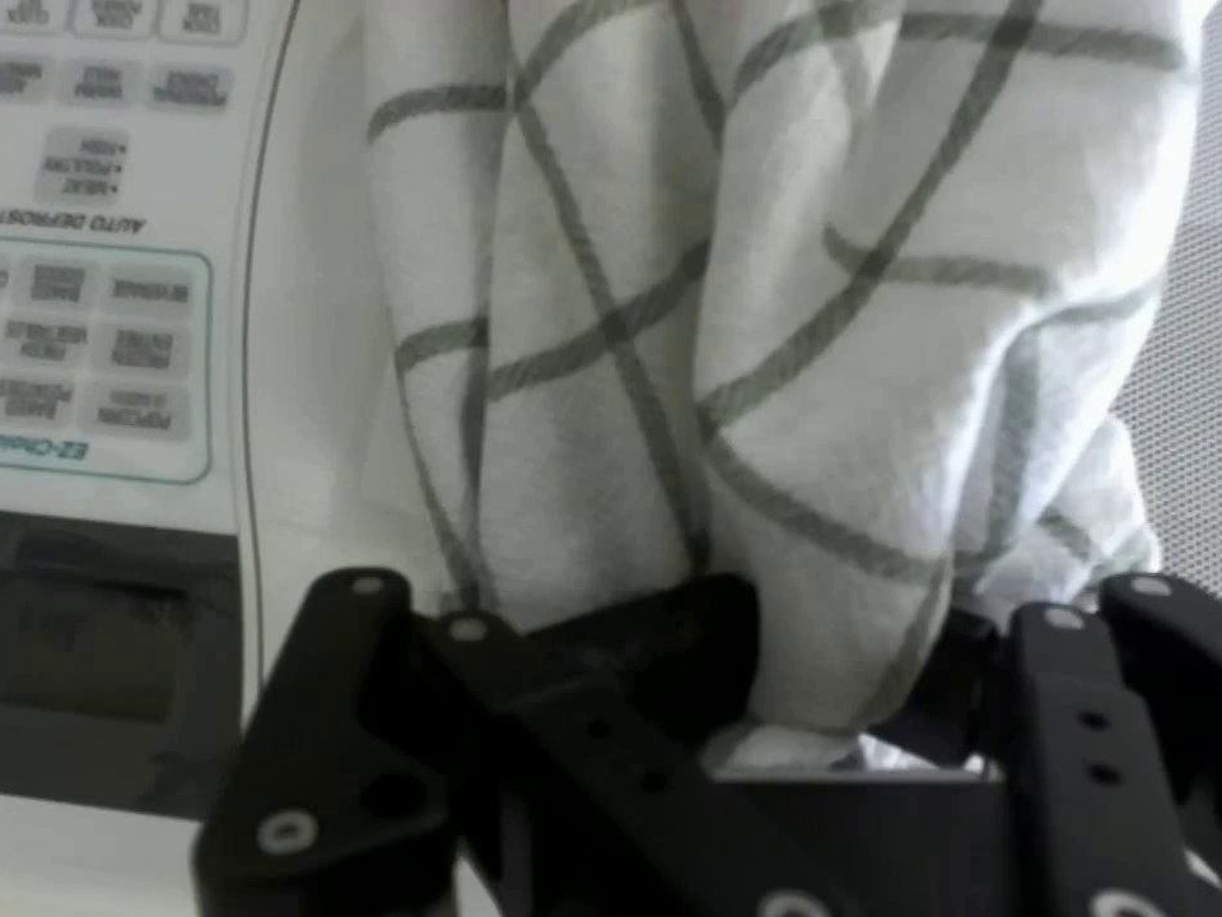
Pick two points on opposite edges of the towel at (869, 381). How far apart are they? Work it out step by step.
Physical size ≈ 10.0 cm
Endpoints: (400, 381), (1123, 381)
Size in pixels = 1123 − 400 = 723 px
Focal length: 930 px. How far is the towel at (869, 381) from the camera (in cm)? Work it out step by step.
Depth = focal length × physical size / size in pixels = 930 × 10.0 / 723 = 12.9 cm
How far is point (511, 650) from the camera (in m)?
0.109
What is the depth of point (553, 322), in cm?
13.5
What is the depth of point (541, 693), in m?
0.098
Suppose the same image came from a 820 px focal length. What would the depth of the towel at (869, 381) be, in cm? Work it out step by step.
Depth = focal length × physical size / size in pixels = 820 × 10.0 / 723 = 11.3 cm
